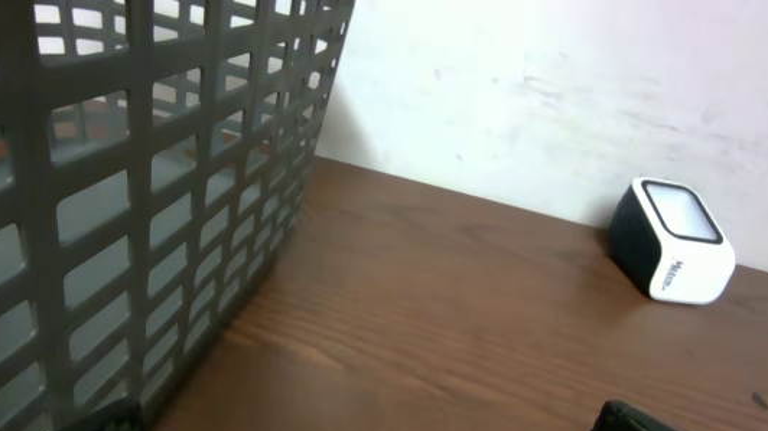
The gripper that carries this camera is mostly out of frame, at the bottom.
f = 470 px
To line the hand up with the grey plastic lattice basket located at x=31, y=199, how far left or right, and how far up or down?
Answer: You'd go 0.076 metres to the left and 0.038 metres up.
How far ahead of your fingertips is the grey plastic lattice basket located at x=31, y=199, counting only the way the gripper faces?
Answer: 0.031 metres forward.
